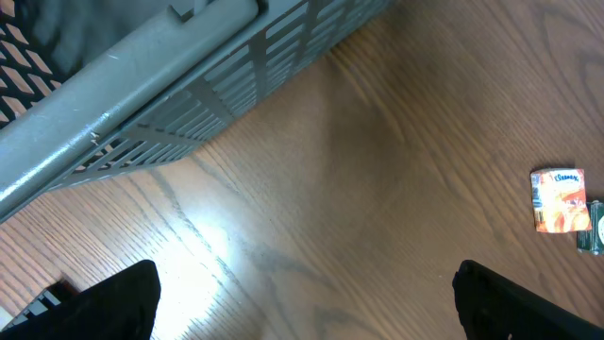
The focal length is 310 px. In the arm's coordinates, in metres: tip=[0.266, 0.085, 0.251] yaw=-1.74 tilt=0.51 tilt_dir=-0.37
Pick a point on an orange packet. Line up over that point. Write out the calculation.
Orange packet: pixel (559, 183)
Where the gripper would land: (278, 209)
Offset right in the image ≈ 0.326 m
Offset up in the image ≈ 0.033 m
Image right, in the arm's axes = (cos(yaw), sin(yaw)) = (cos(-1.74), sin(-1.74)) = (-0.168, -0.986)
Image up, in the arm's axes = (-sin(yaw), cos(yaw)) = (0.986, -0.168)
Move = offset right × image right + offset up × image up = 0.326 × (-0.168, -0.986) + 0.033 × (0.986, -0.168) = (-0.022, -0.327) m
New position = tip + move = (0.266, 0.085) + (-0.022, -0.327) = (0.244, -0.242) m
Distance to move = √((-0.022)² + (-0.327)²) = 0.328 m
Lined up before the move (within 0.02 m)? 0.328 ≥ 0.02, so no
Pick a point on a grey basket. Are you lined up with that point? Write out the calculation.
Grey basket: pixel (190, 71)
Where the gripper would land: (278, 209)
Offset right in the image ≈ -0.043 m
Offset up in the image ≈ 0.075 m
Image right, in the arm's axes = (cos(yaw), sin(yaw)) = (cos(-1.74), sin(-1.74)) = (-0.168, -0.986)
Image up, in the arm's axes = (-sin(yaw), cos(yaw)) = (0.986, -0.168)
Move = offset right × image right + offset up × image up = -0.043 × (-0.168, -0.986) + 0.075 × (0.986, -0.168) = (0.081, 0.030) m
New position = tip + move = (0.266, 0.085) + (0.081, 0.030) = (0.347, 0.115) m
Distance to move = √(0.081² + 0.030²) = 0.086 m
Lined up (within 0.02 m)? 0.086 ≥ 0.02, so no
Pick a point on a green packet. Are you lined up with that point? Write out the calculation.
Green packet: pixel (590, 239)
Where the gripper would land: (278, 209)
Offset right in the image ≈ 0.379 m
Offset up in the image ≈ -0.034 m
Image right, in the arm's axes = (cos(yaw), sin(yaw)) = (cos(-1.74), sin(-1.74)) = (-0.168, -0.986)
Image up, in the arm's axes = (-sin(yaw), cos(yaw)) = (0.986, -0.168)
Move = offset right × image right + offset up × image up = 0.379 × (-0.168, -0.986) + (-0.034) × (0.986, -0.168) = (-0.097, -0.368) m
New position = tip + move = (0.266, 0.085) + (-0.097, -0.368) = (0.169, -0.283) m
Distance to move = √((-0.097)² + (-0.368)²) = 0.381 m
Lined up (within 0.02 m)? 0.381 ≥ 0.02, so no
